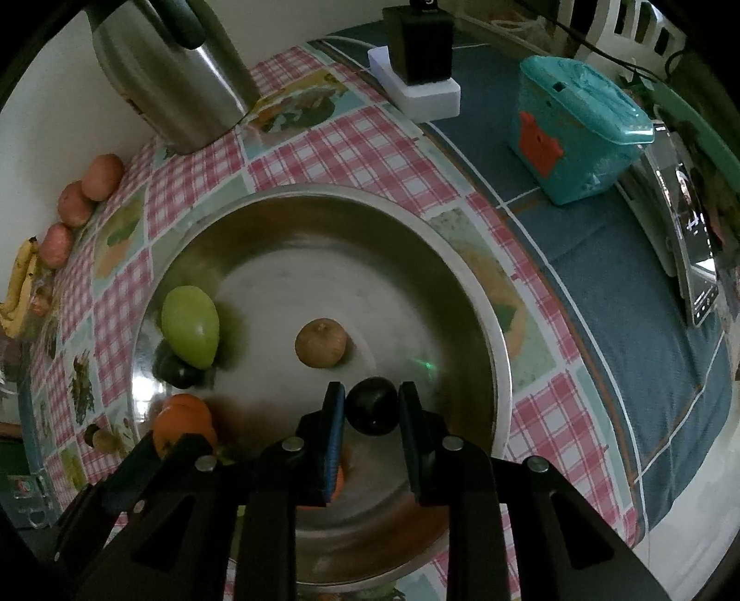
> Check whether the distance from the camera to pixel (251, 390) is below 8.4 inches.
Yes
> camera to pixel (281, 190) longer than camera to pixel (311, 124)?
No
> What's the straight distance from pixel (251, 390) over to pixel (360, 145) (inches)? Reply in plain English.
It's about 7.4 inches.
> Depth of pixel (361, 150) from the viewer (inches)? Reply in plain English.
The camera is 7.3 inches from pixel (361, 150).
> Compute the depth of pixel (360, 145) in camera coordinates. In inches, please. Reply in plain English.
7.3 inches from the camera.
